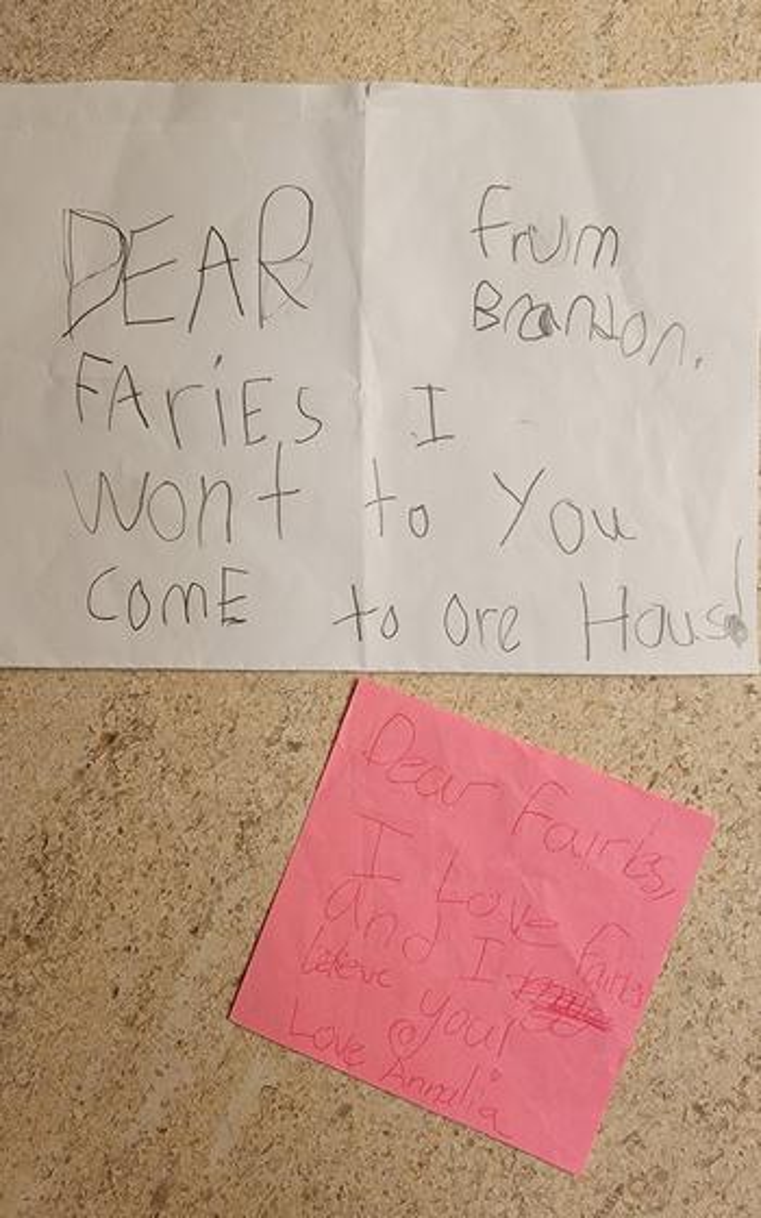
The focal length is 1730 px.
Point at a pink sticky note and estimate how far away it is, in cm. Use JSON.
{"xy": [472, 925], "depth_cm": 34.8}
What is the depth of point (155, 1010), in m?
0.348
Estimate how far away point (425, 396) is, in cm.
34.7
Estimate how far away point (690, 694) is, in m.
0.349
